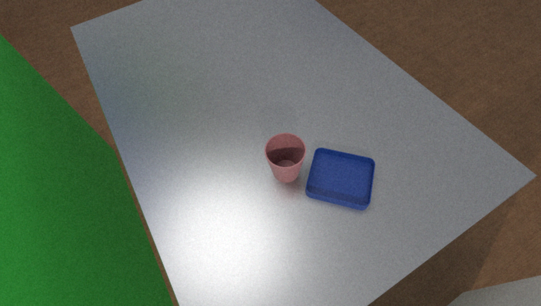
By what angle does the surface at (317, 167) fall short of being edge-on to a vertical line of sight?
approximately 90°
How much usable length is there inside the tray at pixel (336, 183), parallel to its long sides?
approximately 13.3 centimetres
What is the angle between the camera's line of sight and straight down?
approximately 31°
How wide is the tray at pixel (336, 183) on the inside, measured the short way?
approximately 11.7 centimetres
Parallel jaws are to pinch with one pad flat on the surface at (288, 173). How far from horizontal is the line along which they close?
approximately 8°
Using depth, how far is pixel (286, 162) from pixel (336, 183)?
approximately 12.5 centimetres
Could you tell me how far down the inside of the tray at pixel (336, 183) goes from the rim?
approximately 2.0 centimetres
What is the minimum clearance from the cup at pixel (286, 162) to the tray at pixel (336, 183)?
approximately 2.1 centimetres
